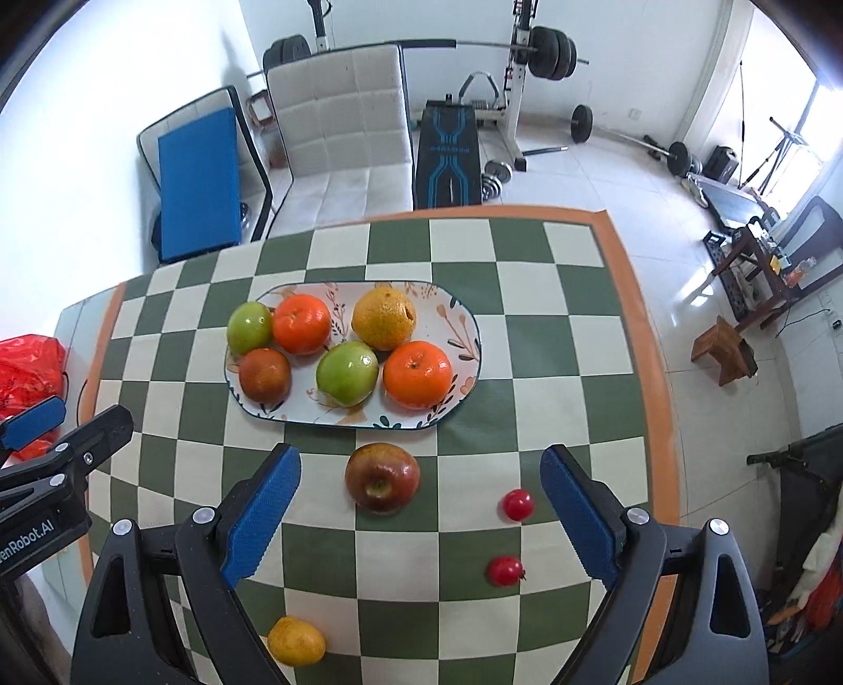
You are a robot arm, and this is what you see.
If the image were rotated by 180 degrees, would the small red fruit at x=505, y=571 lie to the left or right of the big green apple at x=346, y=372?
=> Left.
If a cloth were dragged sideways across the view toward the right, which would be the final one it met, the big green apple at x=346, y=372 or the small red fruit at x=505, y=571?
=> The small red fruit.
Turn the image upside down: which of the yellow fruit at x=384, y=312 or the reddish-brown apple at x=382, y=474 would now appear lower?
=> The yellow fruit.
